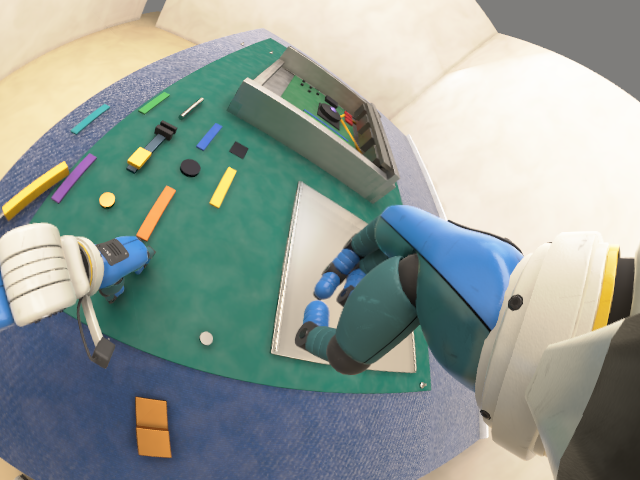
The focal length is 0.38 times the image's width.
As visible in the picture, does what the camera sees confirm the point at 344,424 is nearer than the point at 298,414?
No

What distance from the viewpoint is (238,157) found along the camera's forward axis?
1.928ft

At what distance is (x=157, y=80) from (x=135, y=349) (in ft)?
2.44

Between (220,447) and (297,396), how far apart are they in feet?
0.58

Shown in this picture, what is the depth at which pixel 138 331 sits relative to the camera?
27.7cm

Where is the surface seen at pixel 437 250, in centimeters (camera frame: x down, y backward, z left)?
(0.3, -7.2, -3.8)

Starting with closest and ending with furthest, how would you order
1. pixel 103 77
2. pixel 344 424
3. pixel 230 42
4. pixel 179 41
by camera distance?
pixel 344 424 → pixel 230 42 → pixel 103 77 → pixel 179 41

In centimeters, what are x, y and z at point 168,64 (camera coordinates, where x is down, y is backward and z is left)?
(-62.0, -57.5, 53.5)

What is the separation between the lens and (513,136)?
126.3 cm

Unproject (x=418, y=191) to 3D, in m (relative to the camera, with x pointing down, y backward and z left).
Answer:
(-0.321, -1.492, -0.653)

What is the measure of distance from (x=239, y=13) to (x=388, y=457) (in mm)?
3576

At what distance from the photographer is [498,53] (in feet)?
5.02

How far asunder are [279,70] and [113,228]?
45.34 inches

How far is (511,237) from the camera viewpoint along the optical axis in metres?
1.11

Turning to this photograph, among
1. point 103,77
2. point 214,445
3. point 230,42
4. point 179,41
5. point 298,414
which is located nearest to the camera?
point 214,445

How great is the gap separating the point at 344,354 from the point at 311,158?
76.5cm

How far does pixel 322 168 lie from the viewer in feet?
2.68

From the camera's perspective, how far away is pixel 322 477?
0.31 meters

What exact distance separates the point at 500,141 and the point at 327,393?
76.55 inches

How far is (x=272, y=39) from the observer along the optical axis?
1.38 m

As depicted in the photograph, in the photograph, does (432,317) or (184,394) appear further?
(184,394)

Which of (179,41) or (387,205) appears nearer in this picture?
(387,205)

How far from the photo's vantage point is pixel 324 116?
1.00 m
